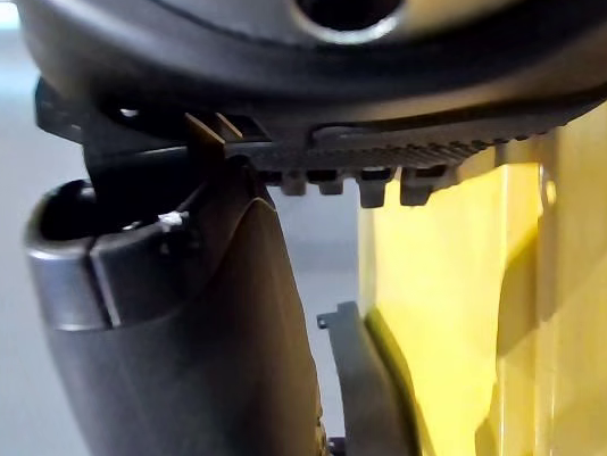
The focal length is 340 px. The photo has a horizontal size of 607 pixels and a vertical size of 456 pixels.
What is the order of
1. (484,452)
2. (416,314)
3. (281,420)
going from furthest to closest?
(416,314) > (484,452) > (281,420)

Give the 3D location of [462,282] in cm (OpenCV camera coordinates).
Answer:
(5.3, 1.8, 11.2)

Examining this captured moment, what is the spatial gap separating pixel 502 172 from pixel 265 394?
72 millimetres

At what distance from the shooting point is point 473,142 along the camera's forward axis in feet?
0.217

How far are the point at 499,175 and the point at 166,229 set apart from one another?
0.077 meters

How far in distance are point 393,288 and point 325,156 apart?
14.9cm

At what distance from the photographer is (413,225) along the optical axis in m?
0.168

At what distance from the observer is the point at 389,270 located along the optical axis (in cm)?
21.3

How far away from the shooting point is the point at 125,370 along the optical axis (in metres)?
0.052

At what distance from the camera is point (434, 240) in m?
0.138

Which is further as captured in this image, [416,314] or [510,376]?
[416,314]

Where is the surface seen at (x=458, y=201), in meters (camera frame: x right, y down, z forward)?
(0.051, -0.009, 0.111)

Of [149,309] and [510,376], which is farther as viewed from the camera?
[510,376]

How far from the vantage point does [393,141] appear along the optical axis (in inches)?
2.48

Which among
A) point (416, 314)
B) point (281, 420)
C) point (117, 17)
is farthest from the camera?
point (416, 314)

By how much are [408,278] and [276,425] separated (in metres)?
0.123

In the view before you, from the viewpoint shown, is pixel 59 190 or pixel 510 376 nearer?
pixel 59 190

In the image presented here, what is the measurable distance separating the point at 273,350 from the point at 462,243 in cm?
7.4

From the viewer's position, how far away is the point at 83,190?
62 millimetres

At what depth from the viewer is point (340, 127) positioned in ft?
0.186

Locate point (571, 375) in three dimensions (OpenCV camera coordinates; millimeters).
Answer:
(65, 36, 82)

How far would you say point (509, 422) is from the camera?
91mm
